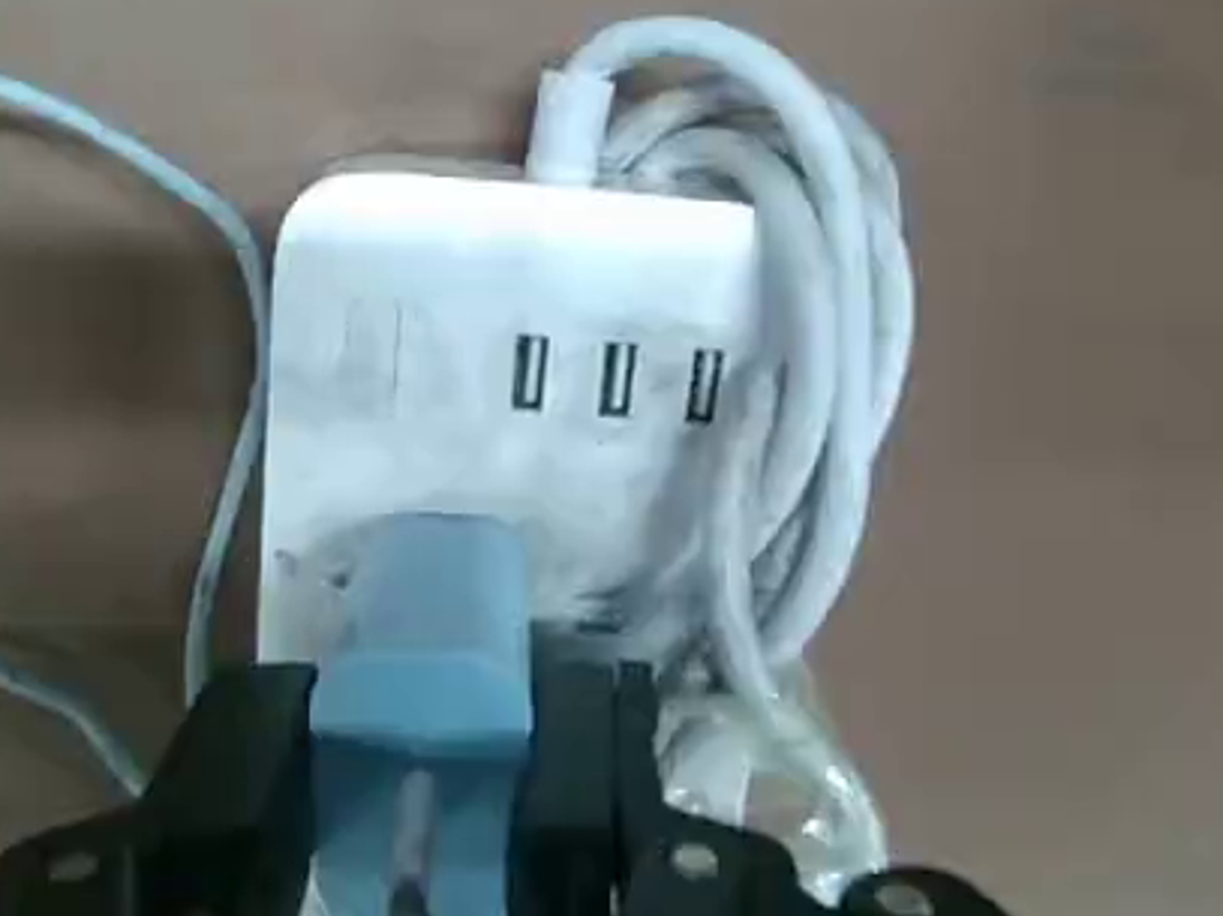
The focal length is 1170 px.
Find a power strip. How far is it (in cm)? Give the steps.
Pixel: (512, 352)
Edge pixels: (267, 410), (715, 432)
Apparent size = √((715 − 267)² + (432 − 410)²) = 449 px
True size ≈ 7.0 cm
Depth = focal length × true size ÷ apparent size = 1170 × 7.0 ÷ 449 = 18.2 cm
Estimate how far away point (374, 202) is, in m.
0.17
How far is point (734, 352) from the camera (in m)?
0.18
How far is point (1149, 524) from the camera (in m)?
0.27
